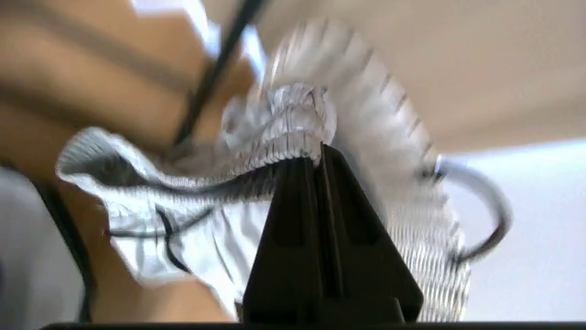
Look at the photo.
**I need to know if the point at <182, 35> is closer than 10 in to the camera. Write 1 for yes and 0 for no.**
0

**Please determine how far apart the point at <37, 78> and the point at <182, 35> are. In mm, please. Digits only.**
294

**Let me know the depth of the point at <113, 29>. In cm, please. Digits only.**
62.0

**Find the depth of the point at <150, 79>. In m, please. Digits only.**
0.652

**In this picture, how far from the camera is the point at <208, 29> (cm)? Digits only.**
69.4

